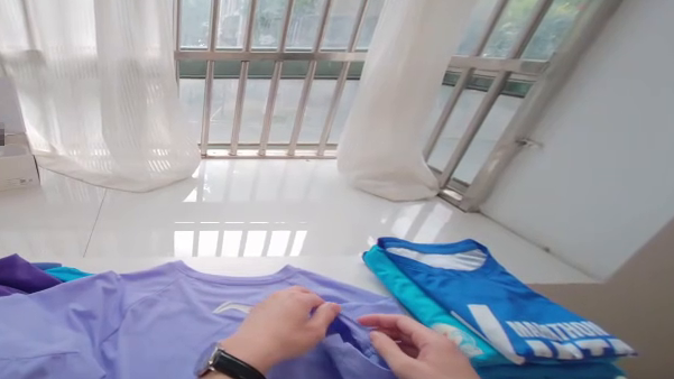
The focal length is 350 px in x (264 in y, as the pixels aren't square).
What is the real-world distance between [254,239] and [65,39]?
1.176 metres

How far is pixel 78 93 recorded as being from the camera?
0.751m

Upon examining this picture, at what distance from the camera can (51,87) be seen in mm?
730

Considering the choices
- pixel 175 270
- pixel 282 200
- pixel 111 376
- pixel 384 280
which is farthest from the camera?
pixel 282 200

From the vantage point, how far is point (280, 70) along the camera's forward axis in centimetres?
104.4

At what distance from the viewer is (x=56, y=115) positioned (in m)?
0.773

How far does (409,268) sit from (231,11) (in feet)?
2.966

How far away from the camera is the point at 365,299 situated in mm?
545

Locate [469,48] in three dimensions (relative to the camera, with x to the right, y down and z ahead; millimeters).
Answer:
(281, -442, 1017)

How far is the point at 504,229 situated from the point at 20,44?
133.6cm

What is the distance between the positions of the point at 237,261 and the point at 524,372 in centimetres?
120.6

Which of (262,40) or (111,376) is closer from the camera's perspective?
(111,376)

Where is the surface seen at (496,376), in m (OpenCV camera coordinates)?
(0.147, 0.257, 0.489)

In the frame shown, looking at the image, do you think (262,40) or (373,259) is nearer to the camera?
(373,259)

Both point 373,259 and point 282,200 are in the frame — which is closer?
point 373,259

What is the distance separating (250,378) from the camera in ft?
1.008

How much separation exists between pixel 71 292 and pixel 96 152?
0.675 metres

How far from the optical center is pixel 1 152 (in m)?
0.709

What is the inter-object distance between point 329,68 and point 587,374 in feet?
3.322

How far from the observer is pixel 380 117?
108.0 cm

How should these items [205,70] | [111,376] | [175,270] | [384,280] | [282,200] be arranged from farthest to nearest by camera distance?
[282,200] > [205,70] > [384,280] > [175,270] > [111,376]

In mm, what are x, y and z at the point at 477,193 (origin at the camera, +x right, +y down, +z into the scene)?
(302, 9, 1073)

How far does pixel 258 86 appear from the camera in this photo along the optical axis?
103.4 cm
